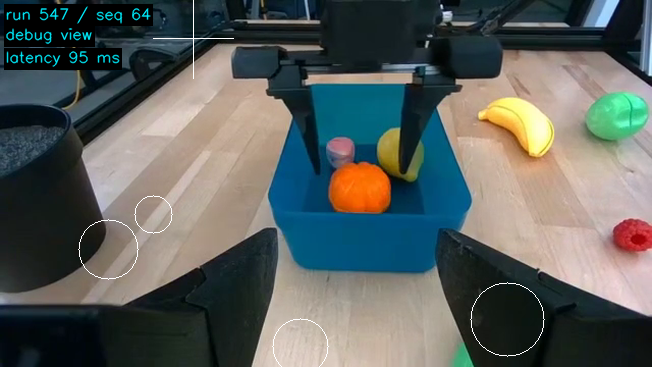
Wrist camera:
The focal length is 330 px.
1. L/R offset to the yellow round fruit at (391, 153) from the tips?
right: 4.6 centimeters
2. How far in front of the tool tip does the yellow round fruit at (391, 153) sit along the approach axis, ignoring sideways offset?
19.8 centimeters
